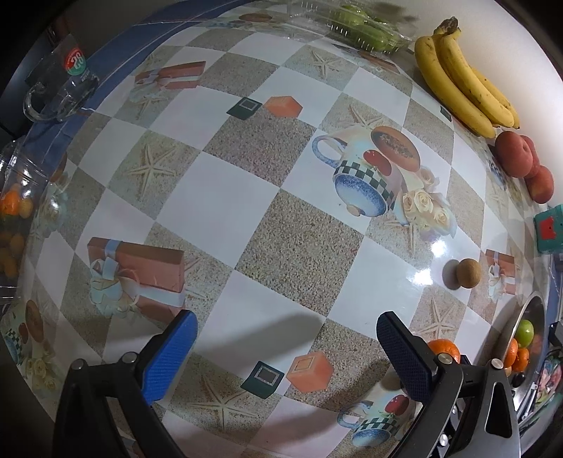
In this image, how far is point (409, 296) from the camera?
0.468 ft

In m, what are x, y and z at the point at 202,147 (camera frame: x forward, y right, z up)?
(0.143, -0.063, 0.076)

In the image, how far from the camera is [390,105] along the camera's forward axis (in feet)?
0.546

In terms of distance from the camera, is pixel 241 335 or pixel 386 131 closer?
pixel 241 335

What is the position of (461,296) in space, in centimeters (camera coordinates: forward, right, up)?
(14.8, 16.4, -4.5)

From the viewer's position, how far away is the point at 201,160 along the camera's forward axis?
0.141 meters

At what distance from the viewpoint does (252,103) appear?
0.152 m

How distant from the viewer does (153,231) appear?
131 millimetres

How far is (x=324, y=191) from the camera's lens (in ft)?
0.481

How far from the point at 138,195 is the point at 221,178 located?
0.067m

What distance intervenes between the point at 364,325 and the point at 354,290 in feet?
0.087

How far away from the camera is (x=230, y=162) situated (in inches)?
5.63

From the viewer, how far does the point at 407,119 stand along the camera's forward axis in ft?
0.546

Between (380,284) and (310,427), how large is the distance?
0.121 meters

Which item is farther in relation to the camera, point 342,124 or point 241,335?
point 342,124
